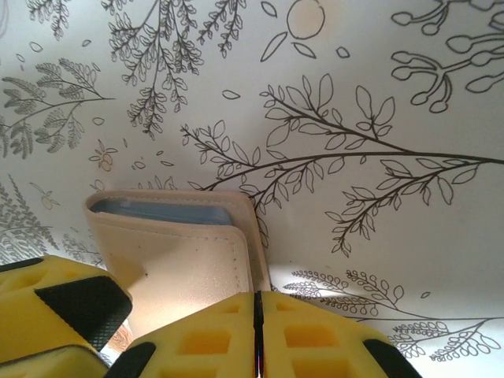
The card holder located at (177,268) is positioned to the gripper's left.
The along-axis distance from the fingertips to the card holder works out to 1.6 cm.
